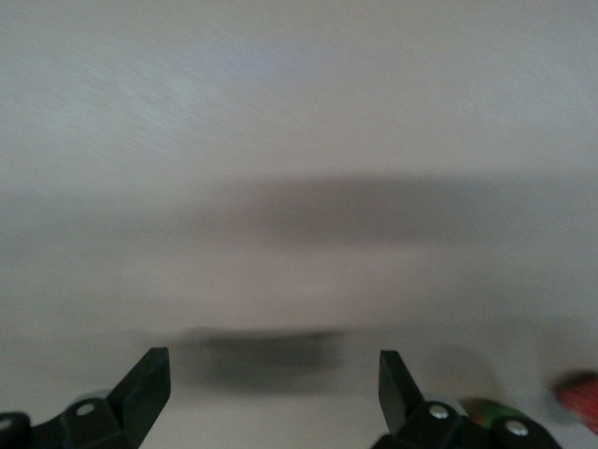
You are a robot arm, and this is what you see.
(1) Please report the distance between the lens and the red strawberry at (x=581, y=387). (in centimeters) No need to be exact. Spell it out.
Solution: seventeen centimetres
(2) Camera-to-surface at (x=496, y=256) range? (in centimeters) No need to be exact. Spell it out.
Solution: sixteen centimetres
